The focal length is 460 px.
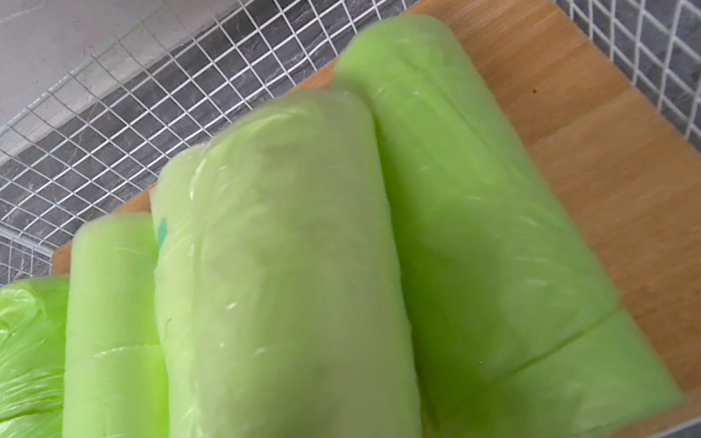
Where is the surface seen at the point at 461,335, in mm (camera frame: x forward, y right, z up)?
(99, 24, -24)

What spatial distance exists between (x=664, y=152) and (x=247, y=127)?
13.8 cm

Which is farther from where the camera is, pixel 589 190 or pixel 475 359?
pixel 589 190

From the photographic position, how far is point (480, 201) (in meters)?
0.105

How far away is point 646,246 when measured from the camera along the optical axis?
0.147 metres

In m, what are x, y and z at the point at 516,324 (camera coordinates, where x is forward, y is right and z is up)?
(0.093, 0.033, -0.020)

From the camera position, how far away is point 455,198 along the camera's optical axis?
10.8cm

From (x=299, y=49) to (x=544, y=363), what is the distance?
8.32 inches

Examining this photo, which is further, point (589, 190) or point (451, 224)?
point (589, 190)

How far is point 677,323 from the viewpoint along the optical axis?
0.447 ft

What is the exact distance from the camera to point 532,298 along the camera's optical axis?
0.093 meters

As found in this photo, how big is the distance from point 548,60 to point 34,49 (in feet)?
1.060

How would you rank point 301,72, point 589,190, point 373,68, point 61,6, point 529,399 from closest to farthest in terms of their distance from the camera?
point 529,399 < point 373,68 < point 589,190 < point 301,72 < point 61,6

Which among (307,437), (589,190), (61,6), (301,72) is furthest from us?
(61,6)

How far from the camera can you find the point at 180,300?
0.475 ft

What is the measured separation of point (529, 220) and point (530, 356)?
0.026 meters

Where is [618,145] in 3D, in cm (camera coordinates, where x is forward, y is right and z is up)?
(16.2, 9.2, 2.3)

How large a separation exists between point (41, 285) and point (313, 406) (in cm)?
18.0

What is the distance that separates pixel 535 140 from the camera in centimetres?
17.4

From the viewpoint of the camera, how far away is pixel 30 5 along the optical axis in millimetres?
286

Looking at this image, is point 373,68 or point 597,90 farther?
point 597,90

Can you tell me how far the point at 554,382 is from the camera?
0.088m

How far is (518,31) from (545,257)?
131 millimetres
